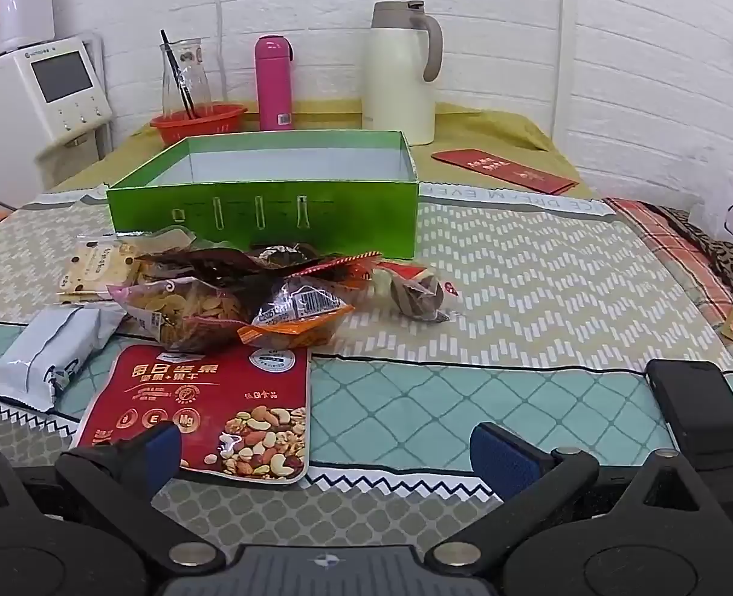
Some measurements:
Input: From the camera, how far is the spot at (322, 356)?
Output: 0.277 m
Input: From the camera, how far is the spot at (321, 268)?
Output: 0.282 m
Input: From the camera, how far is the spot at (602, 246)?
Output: 0.424 m
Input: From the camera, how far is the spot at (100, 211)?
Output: 0.493 m
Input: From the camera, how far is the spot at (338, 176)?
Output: 0.546 m
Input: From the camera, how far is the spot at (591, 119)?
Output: 0.782 m
